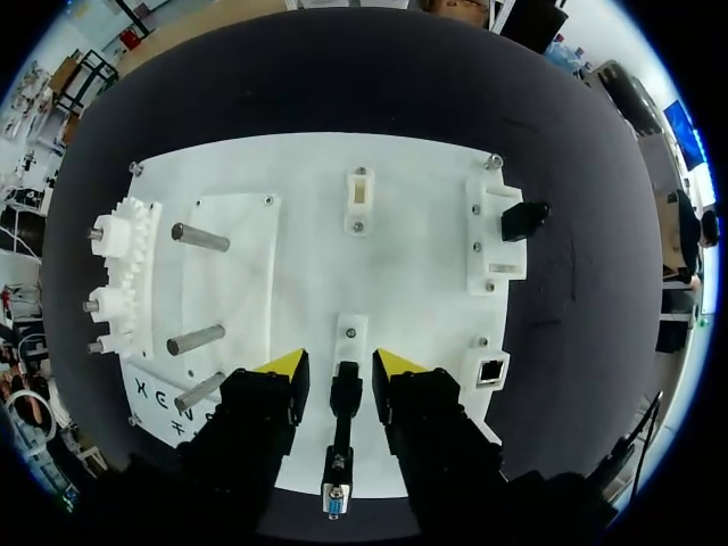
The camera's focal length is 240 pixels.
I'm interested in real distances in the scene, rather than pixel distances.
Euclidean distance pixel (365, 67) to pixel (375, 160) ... 9.9cm
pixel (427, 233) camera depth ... 12.7cm
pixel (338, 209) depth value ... 12.9cm
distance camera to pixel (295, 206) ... 13.0cm
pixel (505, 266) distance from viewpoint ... 10.6cm
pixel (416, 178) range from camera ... 12.9cm
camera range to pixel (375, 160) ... 13.1cm
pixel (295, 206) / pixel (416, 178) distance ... 7.1cm
